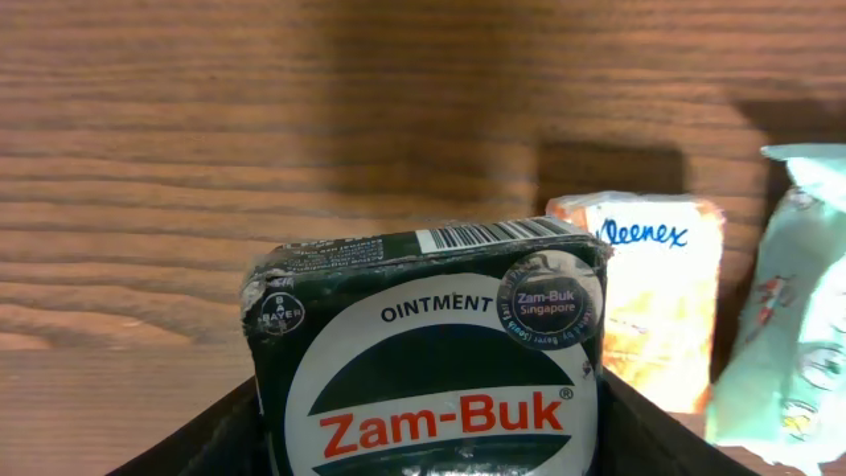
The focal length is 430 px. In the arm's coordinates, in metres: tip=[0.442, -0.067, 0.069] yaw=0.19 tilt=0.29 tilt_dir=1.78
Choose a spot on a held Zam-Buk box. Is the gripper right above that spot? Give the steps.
Held Zam-Buk box: at (430, 357)
Where the gripper would land: (421, 390)
Offset right in the picture ~ 0.002 m
Offset up in the picture ~ 0.019 m
Picture right, in the arm's axes = (cos(yaw), sin(yaw)) = (cos(0.19), sin(0.19)) = (0.982, 0.189)
Picture up, in the arm's axes = (-sin(yaw), cos(yaw)) = (-0.189, 0.982)
Move = offset right * picture right + offset up * picture up = 0.002 * (0.982, 0.189) + 0.019 * (-0.189, 0.982) = (-0.002, 0.019) m
Goal = tip + move = (0.442, -0.067) + (-0.002, 0.019) = (0.440, -0.048) m
Distance to move = sqrt((-0.002)**2 + 0.019**2) = 0.019 m
Lined up (within 0.02 m)? 0.019 < 0.02, so yes
